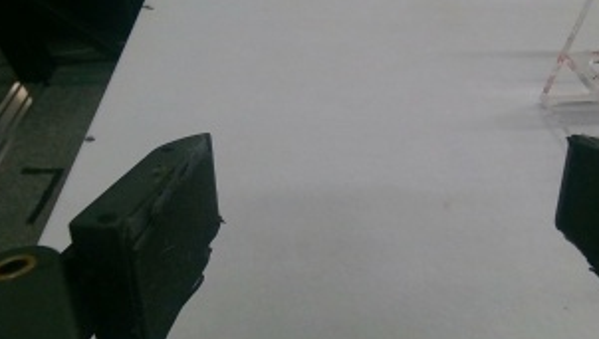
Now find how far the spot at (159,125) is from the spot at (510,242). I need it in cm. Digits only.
16.1
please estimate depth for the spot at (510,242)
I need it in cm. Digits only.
15.9
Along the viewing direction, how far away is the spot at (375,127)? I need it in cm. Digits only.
20.4
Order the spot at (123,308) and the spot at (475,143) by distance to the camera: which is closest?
spot at (123,308)
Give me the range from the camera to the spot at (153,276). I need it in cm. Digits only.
7.3
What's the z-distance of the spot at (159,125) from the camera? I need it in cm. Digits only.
20.7
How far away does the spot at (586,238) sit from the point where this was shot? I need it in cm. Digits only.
8.8
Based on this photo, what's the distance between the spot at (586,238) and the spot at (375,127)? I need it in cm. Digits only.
12.4
